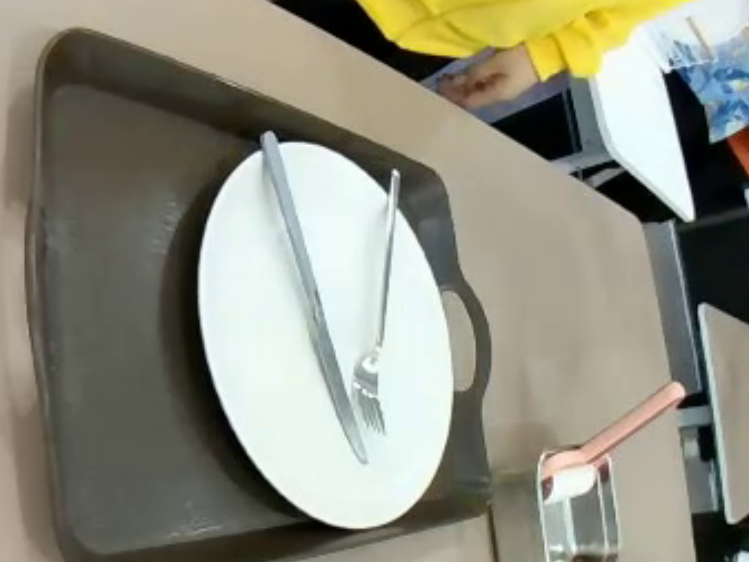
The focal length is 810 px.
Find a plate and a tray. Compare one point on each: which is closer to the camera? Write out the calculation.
Plate: at (263, 363), depth ~ 46.6 cm
Tray: at (158, 492), depth ~ 40.7 cm
Compare the depths: 40.7 < 46.6
Closer to the camera: tray
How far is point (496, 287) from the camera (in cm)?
77.1
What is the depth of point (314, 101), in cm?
57.7
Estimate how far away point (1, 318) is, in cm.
34.8
